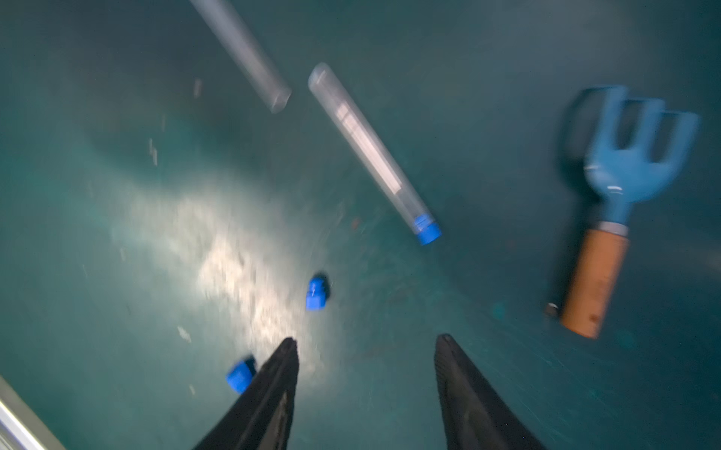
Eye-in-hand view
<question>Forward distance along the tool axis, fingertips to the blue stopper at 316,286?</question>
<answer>Roughly 0.095 metres.</answer>
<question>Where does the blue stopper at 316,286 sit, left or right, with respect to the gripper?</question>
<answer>I'm going with left.</answer>
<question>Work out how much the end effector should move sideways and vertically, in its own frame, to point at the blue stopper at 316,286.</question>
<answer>You'd move 0.037 metres to the left and 0.056 metres down.</answer>
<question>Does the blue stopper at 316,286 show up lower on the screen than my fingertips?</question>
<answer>No.</answer>
